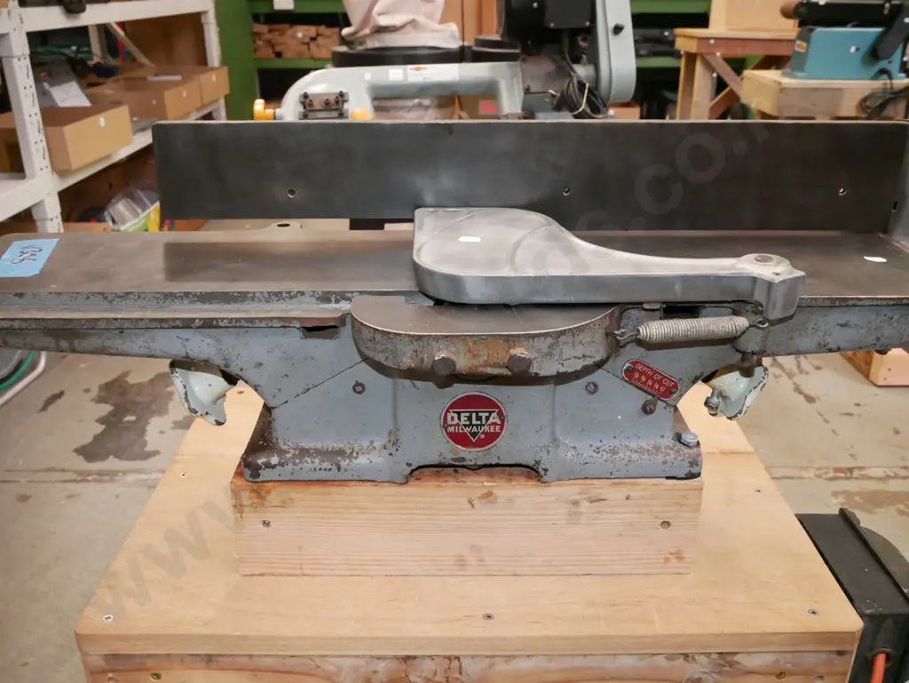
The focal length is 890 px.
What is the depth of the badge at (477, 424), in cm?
74.3
